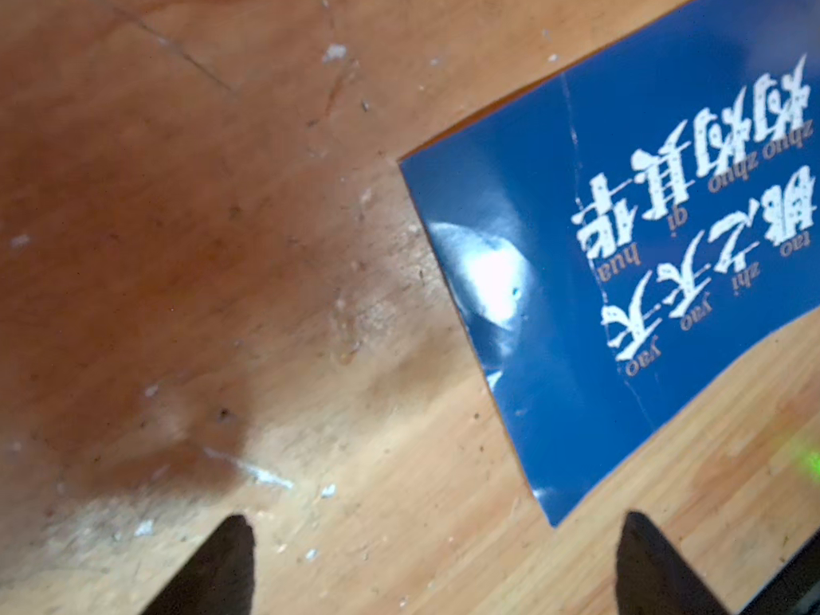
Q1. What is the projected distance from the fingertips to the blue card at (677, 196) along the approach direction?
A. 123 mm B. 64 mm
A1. B.

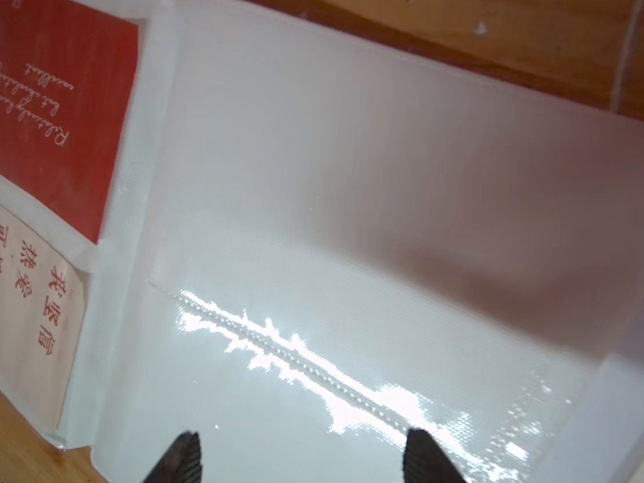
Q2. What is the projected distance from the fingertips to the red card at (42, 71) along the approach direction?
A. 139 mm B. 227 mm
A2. A.

